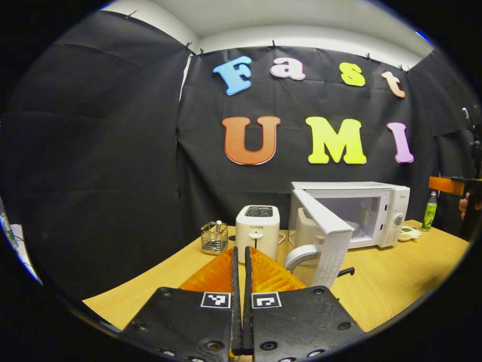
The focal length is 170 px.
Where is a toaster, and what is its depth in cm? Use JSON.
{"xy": [256, 225], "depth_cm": 39.2}
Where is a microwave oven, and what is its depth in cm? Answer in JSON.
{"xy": [373, 207], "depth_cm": 42.3}
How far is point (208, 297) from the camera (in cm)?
6.2
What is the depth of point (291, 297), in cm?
6.0
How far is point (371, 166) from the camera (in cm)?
71.3
